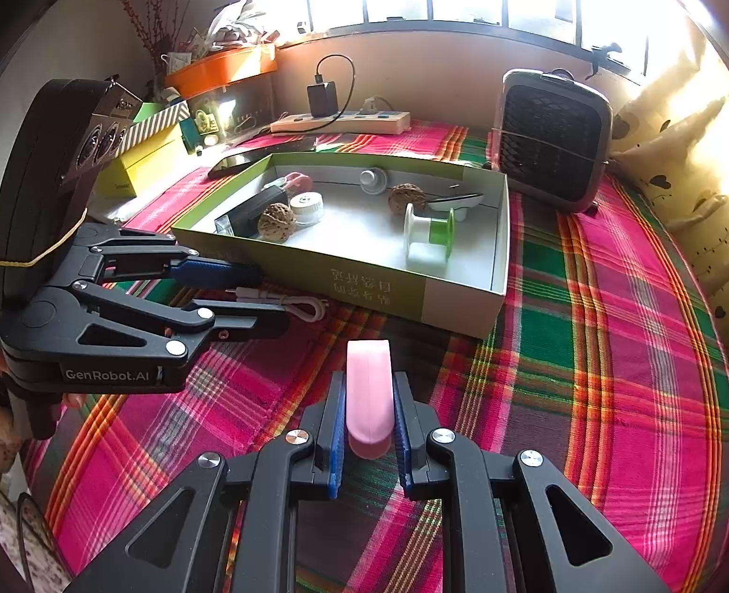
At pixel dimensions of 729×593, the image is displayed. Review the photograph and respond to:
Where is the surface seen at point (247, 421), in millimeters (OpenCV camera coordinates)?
(-58, 61, 125)

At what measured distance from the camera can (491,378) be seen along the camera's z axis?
13.1 centimetres

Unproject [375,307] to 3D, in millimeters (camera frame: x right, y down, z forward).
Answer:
(6, 6, 161)

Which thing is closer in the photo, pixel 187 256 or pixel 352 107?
pixel 187 256

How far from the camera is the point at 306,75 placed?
52.4cm

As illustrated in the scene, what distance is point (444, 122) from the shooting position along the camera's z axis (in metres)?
0.470

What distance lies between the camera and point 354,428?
0.310ft

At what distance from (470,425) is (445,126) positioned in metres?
0.506

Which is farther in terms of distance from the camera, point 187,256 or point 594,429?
point 187,256

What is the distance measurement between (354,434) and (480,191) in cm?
21.9

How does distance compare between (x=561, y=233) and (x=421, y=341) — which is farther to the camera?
(x=561, y=233)

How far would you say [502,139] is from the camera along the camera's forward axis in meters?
0.227

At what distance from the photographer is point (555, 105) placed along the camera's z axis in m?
0.172

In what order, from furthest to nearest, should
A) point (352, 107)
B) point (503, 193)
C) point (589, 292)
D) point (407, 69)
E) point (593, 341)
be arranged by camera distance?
1. point (352, 107)
2. point (407, 69)
3. point (503, 193)
4. point (589, 292)
5. point (593, 341)

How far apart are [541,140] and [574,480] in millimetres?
262

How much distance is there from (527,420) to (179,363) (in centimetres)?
14.9

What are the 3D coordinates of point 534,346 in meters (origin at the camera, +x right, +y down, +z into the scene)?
(0.095, 0.027, 0.140)

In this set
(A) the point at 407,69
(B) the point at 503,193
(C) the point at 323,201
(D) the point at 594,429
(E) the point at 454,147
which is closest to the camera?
(D) the point at 594,429

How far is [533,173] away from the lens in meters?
0.226

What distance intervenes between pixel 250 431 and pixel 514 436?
0.126 m

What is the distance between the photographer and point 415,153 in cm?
34.0

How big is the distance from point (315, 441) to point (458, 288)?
3.47 inches

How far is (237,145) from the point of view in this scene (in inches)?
19.29
